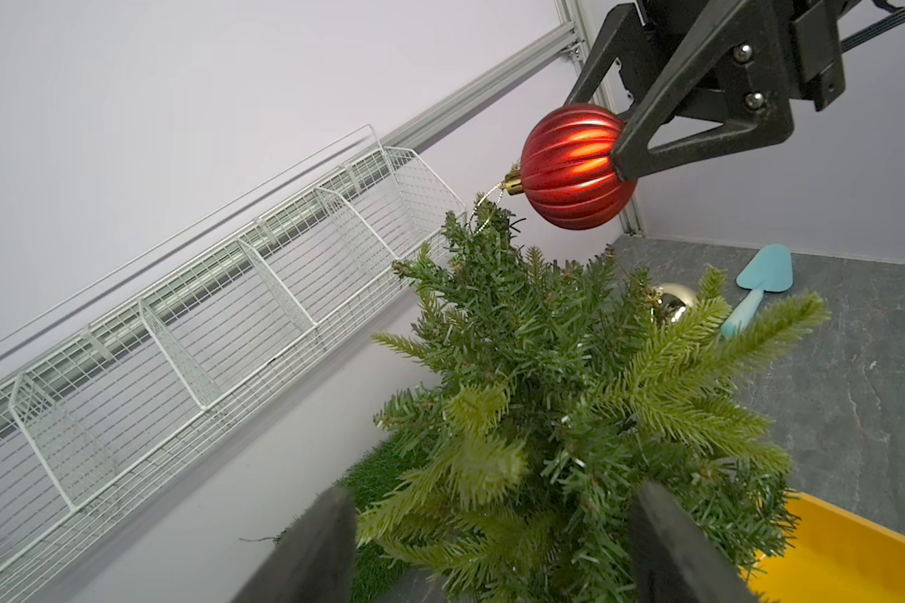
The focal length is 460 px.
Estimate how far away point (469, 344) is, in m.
0.275
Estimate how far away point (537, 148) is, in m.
0.205
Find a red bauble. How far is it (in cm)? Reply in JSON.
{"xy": [574, 187], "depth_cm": 19.5}
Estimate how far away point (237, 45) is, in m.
0.533
